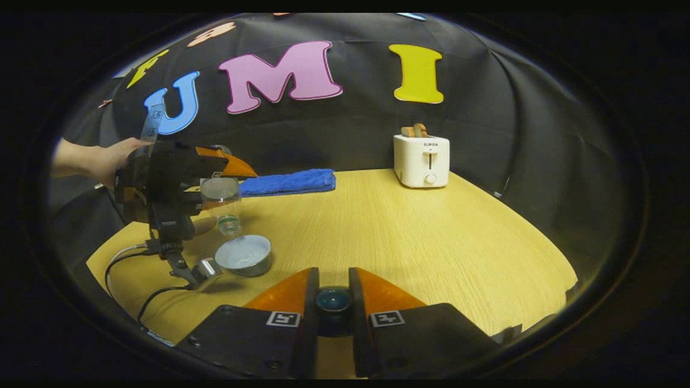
the white toaster at pixel [421, 160] z-depth ... 41.6 cm
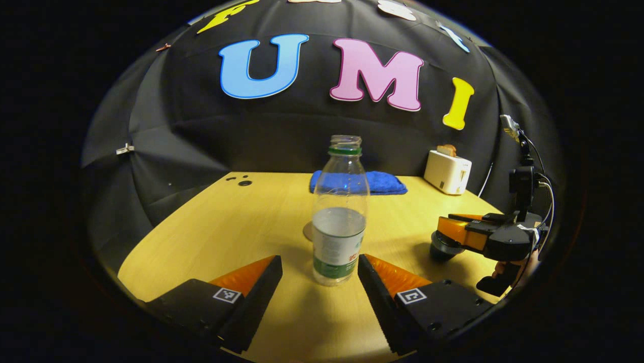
the table at pixel [240, 227] z-depth ... 33.4 cm
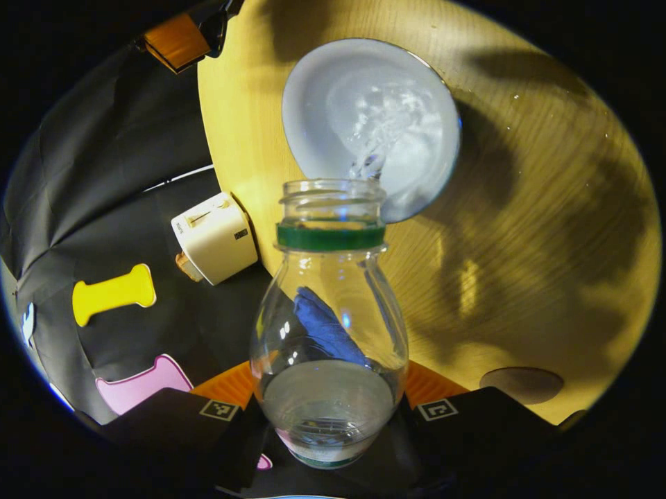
point [359, 233] z-depth ... 7.6 cm
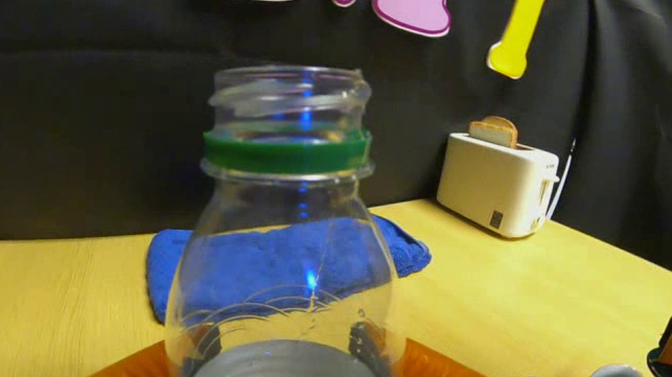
point [129, 71] z-depth ... 26.9 cm
